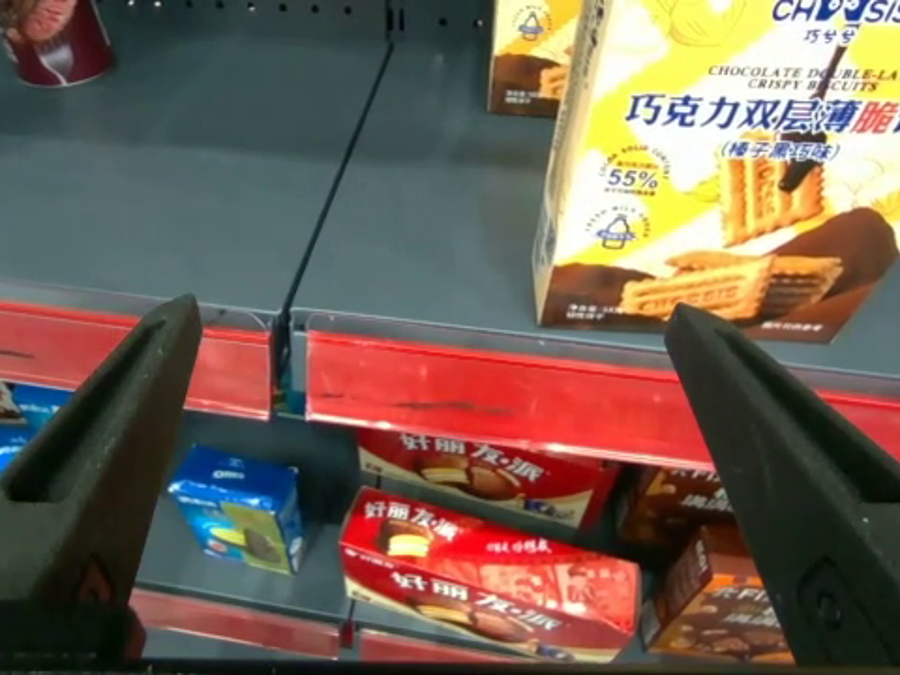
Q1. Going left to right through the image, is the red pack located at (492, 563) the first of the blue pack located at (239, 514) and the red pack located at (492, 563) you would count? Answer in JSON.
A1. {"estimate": "no"}

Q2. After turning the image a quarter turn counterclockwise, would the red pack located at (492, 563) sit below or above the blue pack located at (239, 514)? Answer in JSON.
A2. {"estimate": "above"}

